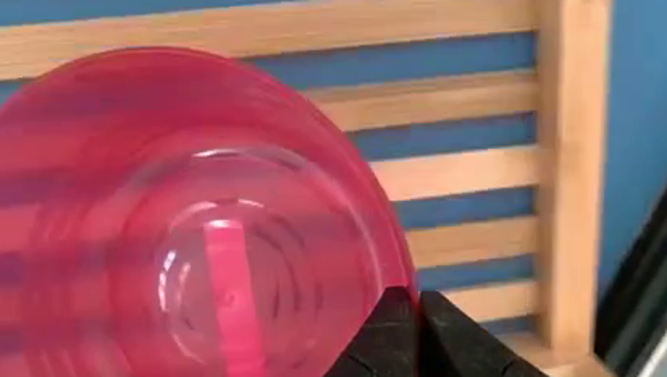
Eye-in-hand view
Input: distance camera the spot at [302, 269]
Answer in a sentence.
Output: Its depth is about 14.2 centimetres.
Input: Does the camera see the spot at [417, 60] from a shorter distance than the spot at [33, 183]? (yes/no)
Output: no
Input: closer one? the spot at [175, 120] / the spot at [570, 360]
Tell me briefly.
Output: Should be the spot at [175, 120].
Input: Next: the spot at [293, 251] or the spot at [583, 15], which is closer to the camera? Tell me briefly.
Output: The spot at [293, 251].
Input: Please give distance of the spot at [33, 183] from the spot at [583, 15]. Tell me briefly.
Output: 16.7 centimetres
